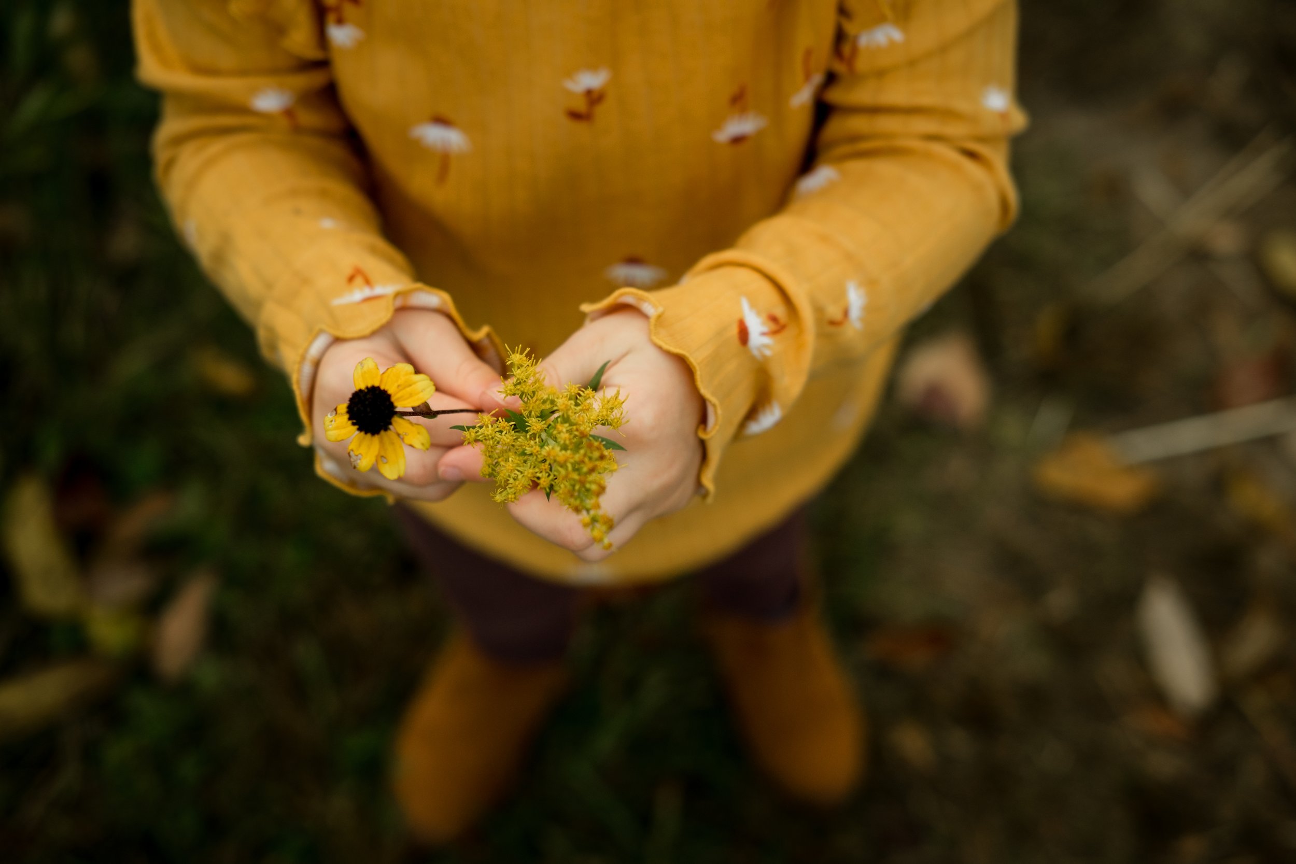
### Can you see whether the ruffled cuff seen at [721, 349] or the yellow boot seen at [792, 702] is farther from the camera?
A. the yellow boot
B. the ruffled cuff
A

### Find out if the shirt cuff seen at [346, 316] is farther than 33 inches from the camera
A. Yes
B. No
B

### how about the spot at pixel [1054, 419], is it farther than 20 inches from the camera
A. No
B. Yes
B

### Where along the depth axis is the spot at pixel [596, 66], counting from the camera?
A. 50 inches
B. 29 inches
C. 17 inches
C

### What's the range from the camera to the spot at pixel [1134, 215]?
A. 12 inches
B. 39 inches
C. 7 inches
D. 22 inches
B

### At what distance from the camera does the spot at pixel [294, 569] appear?
A. 69 inches
B. 18 inches
C. 35 inches
C

